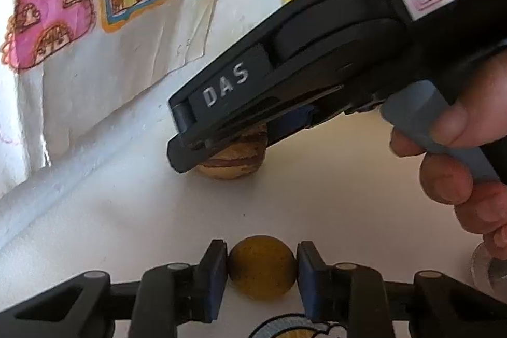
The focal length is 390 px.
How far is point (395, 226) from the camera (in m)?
0.209
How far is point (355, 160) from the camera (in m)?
0.257
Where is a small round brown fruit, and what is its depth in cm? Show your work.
Position in the image: (262, 264)
Edge pixels: (262, 235), (262, 300)
Apparent span = 300 - 235 = 65 px
Real span: about 2.4 cm
Depth = focal length * real span / apparent span = 390 * 2.4 / 65 = 14.4 cm
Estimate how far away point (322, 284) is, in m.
0.105
